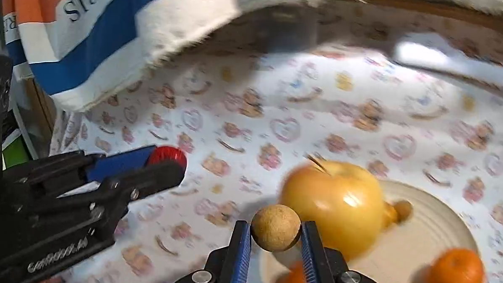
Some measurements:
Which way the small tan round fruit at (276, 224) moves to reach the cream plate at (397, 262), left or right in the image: right.
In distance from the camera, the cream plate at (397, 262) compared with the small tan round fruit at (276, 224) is farther.
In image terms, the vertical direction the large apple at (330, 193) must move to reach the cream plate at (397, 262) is down.
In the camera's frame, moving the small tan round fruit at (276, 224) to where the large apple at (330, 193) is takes 3.8 cm to the right, 0.5 cm up and 6.4 cm forward.
